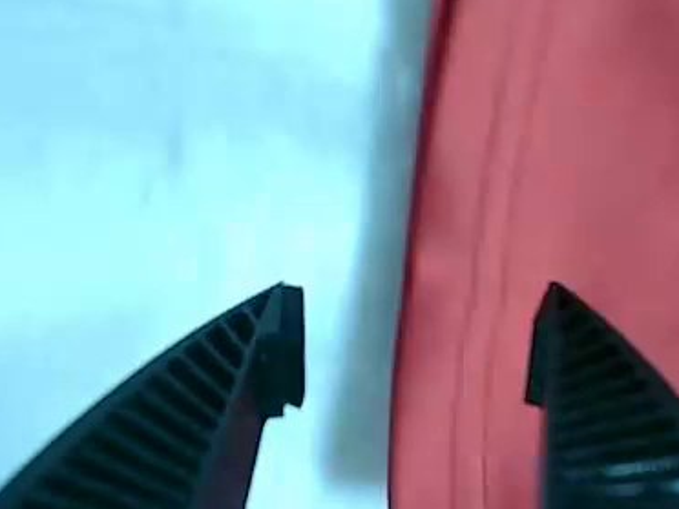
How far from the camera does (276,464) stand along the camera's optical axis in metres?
0.174

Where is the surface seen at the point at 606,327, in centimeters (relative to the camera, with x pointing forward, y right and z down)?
(11.8, 3.8, 1.0)

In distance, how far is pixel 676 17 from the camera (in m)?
0.145

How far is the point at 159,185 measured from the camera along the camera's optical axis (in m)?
0.159

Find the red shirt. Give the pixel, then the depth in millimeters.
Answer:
[672,176], 153 millimeters

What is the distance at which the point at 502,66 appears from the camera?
0.146 metres

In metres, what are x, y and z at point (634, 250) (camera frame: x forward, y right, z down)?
(0.157, 0.056, -0.001)

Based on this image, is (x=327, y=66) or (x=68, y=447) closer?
(x=68, y=447)

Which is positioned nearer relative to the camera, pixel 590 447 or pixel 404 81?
pixel 590 447

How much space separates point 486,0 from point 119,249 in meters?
0.084

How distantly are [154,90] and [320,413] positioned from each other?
0.072 meters

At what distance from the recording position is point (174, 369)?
0.111 metres

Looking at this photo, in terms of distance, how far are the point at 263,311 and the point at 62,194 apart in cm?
5.8

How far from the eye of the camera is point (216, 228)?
0.529 ft

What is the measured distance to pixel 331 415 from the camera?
0.560ft

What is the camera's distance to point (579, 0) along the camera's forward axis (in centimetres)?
14.5
